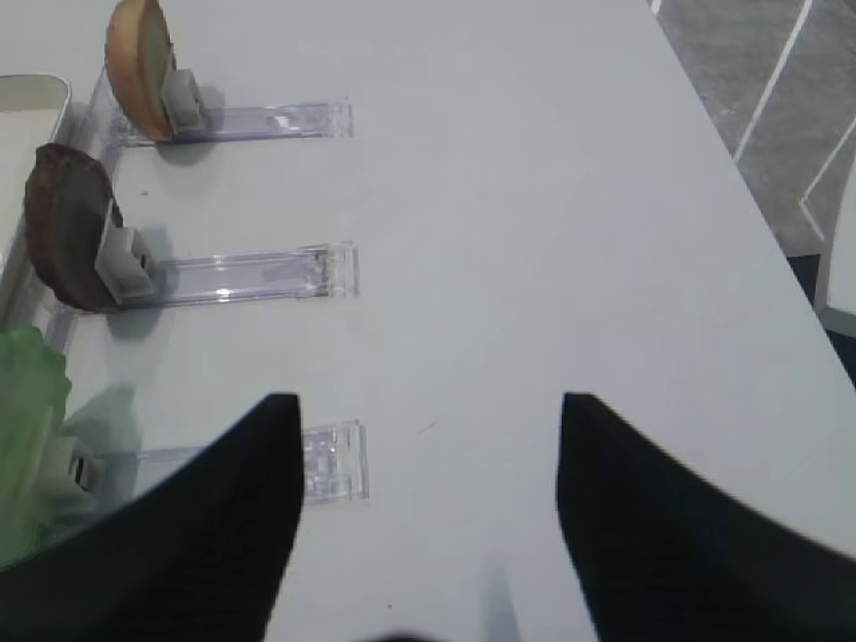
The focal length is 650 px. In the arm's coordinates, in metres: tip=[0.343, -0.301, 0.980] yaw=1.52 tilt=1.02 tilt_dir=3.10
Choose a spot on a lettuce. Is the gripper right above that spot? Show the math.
Lettuce: pixel (27, 416)
Where the gripper would land: below the picture
Gap right in the picture ~ -0.175 m
Gap up in the picture ~ 0.077 m
Picture right, in the arm's axes = (cos(yaw), sin(yaw)) = (cos(1.52), sin(1.52)) = (0.051, 0.999)
Picture up, in the arm's axes = (-sin(yaw), cos(yaw)) = (-0.999, 0.051)
Move = gap right * picture right + gap up * picture up = -0.175 * (0.051, 0.999) + 0.077 * (-0.999, 0.051) = (-0.086, -0.171) m
Goal = tip + move = (0.343, -0.301) + (-0.086, -0.171) = (0.257, -0.472) m
Length of the move = sqrt((-0.086)**2 + (-0.171)**2) = 0.191 m
Lined up (within 0.02 m)? 0.191 >= 0.02, so no
